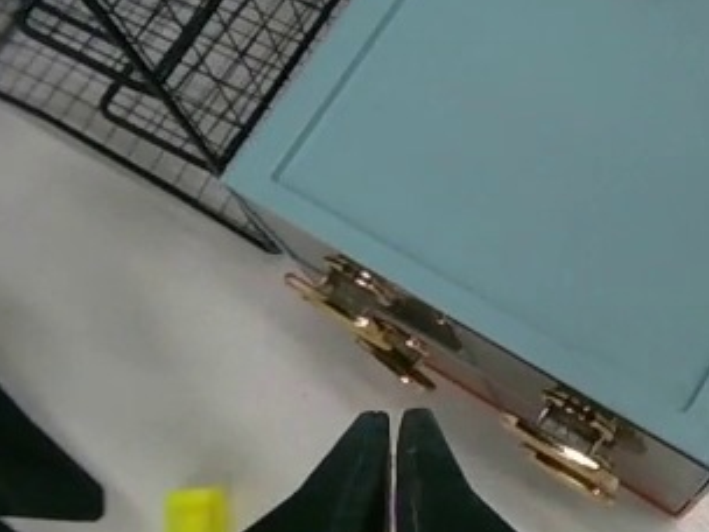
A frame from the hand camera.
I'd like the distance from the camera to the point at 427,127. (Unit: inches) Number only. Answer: 10.5
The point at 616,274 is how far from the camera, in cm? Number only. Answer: 23.8
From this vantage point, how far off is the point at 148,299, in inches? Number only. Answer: 17.3
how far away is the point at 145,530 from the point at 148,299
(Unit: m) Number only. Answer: 0.106
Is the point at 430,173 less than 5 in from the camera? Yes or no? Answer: no
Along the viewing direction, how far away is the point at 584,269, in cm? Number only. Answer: 24.1
